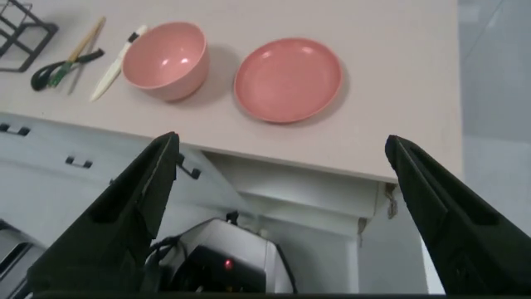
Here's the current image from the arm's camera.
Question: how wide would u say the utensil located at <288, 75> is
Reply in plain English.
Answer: It's about 0.17 metres across.

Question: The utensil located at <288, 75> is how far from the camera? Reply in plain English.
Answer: It's 0.46 metres away.

